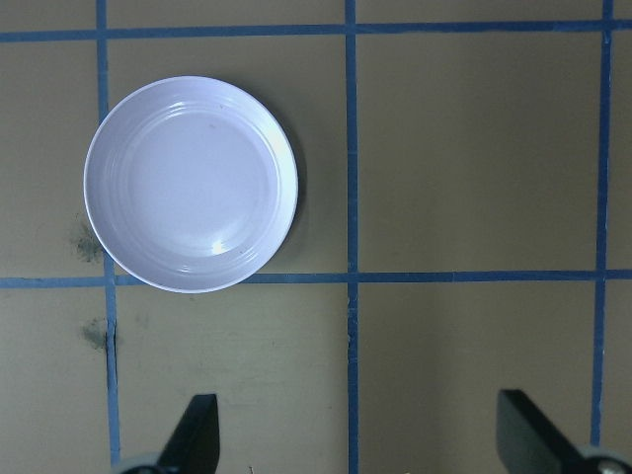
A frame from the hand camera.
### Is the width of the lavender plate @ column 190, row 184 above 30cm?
No.

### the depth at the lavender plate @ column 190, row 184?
Approx. 44.5cm.

